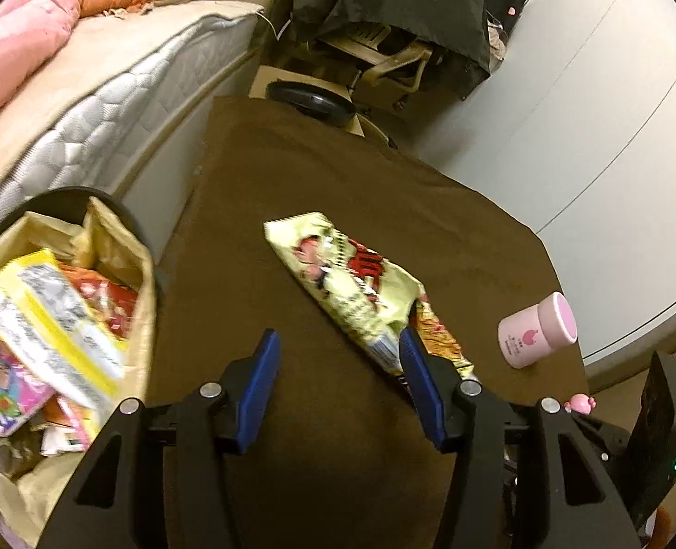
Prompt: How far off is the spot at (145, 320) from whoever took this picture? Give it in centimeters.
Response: The camera is 11.4 centimeters from the spot at (145, 320).

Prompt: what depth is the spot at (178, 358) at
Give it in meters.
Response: Roughly 0.115 meters from the viewpoint.

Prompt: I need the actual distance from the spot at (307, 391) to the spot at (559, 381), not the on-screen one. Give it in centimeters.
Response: Just about 31.8 centimeters.

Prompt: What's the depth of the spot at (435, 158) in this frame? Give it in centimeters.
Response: About 127.6 centimeters.

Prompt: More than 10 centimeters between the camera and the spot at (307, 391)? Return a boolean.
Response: true

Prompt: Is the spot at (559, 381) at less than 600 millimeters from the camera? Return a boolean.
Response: true

